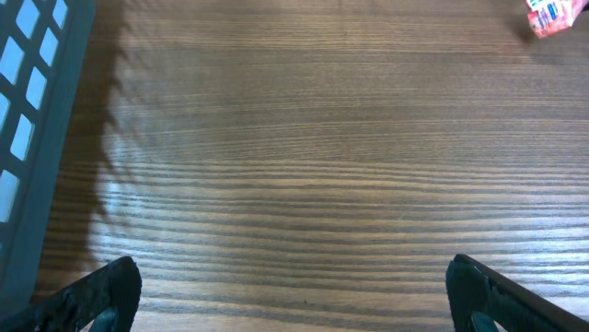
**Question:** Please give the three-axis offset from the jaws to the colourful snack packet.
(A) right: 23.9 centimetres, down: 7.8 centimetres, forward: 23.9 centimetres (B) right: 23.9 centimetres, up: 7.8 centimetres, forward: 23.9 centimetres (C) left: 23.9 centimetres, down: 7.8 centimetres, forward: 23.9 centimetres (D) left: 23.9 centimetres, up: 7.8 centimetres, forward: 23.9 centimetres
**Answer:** B

